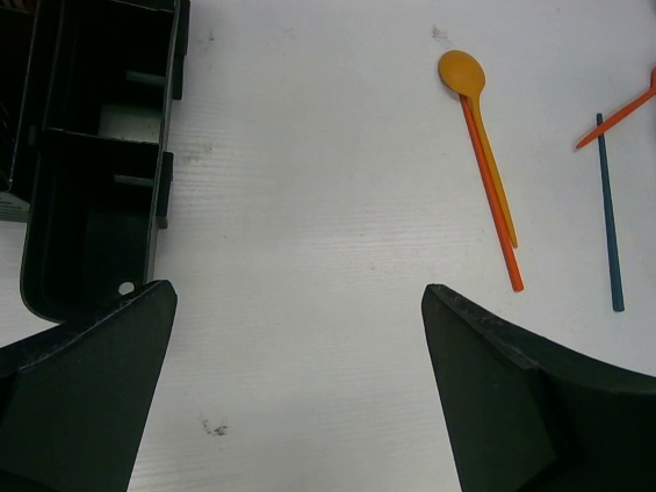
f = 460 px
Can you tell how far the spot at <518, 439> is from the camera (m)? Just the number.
0.082
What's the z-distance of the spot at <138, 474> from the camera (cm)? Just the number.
28.3
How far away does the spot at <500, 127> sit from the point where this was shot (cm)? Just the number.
39.5
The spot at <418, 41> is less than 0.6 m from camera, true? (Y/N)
Y
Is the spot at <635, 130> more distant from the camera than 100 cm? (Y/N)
N
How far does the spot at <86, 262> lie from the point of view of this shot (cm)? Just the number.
28.0
